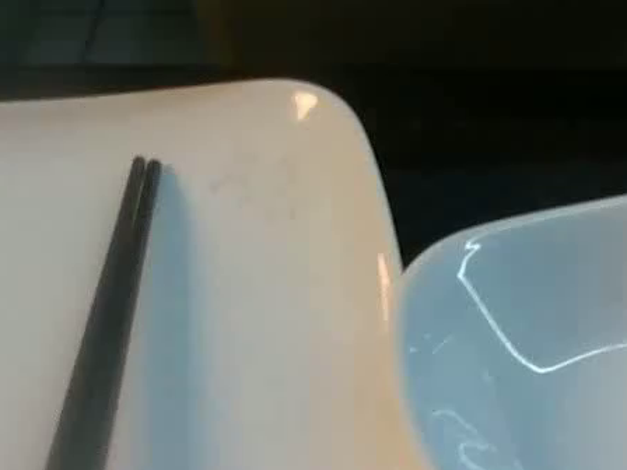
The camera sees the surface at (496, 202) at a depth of 381 mm.
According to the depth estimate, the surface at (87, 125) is 399 mm from the camera.
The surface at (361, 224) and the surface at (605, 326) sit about 70 mm from each other.
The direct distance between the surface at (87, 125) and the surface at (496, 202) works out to 129 mm.
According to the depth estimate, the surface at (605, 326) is 326 mm from the camera.
